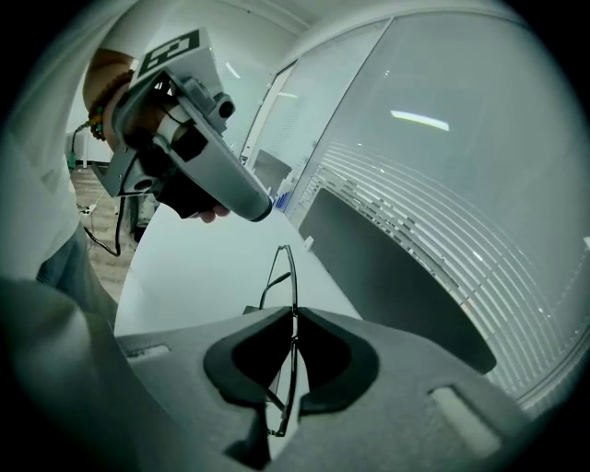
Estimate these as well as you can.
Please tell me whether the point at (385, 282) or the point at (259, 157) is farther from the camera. the point at (259, 157)
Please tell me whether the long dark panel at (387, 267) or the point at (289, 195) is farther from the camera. the point at (289, 195)
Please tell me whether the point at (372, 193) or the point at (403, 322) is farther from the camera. the point at (372, 193)
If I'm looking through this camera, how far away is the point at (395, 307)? 12 inches
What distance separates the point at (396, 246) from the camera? 14 inches
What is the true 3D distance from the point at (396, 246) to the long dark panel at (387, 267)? 3 inches
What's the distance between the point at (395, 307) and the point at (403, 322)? 2 inches
